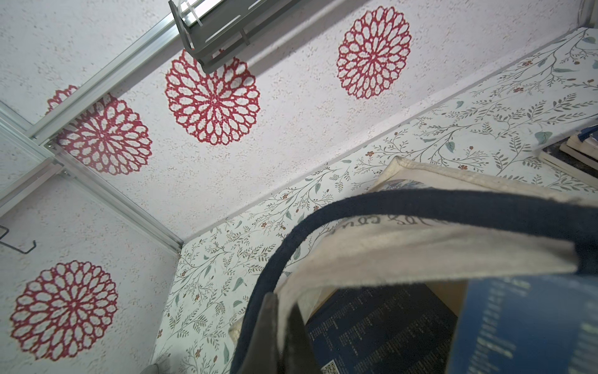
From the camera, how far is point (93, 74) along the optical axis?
0.403 m

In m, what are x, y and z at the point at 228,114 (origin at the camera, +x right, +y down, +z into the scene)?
(-0.133, -0.156, 0.496)

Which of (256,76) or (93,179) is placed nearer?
(256,76)

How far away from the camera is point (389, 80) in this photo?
506 millimetres

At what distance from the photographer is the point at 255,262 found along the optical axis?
0.477 m

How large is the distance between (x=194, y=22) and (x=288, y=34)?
175mm

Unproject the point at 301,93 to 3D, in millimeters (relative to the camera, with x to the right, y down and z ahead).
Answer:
(40, -204, 495)

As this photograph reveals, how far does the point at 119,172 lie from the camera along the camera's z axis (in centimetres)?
53.3

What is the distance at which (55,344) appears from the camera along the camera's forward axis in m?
0.373

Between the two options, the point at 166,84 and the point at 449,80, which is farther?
the point at 449,80

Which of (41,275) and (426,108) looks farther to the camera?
(426,108)

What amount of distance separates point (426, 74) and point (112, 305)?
896 mm

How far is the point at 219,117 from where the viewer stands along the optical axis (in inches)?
19.52

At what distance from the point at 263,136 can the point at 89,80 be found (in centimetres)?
34.7

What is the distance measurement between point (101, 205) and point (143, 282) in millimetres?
220

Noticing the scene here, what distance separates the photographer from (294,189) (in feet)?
1.895

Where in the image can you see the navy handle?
[421,207]

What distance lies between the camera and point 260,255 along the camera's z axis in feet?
1.582
